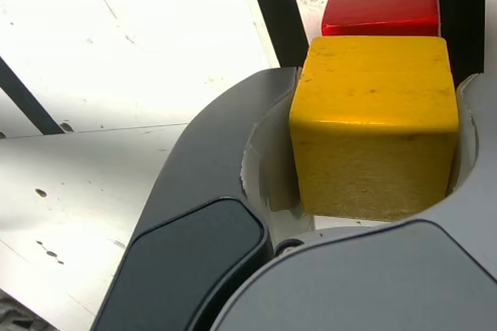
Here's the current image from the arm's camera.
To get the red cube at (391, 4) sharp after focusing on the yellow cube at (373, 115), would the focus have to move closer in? No
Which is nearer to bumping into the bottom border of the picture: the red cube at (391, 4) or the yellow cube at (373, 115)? The yellow cube
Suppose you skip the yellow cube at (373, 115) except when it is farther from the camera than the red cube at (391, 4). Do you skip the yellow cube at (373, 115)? Yes
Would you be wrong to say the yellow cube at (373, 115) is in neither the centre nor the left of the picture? No
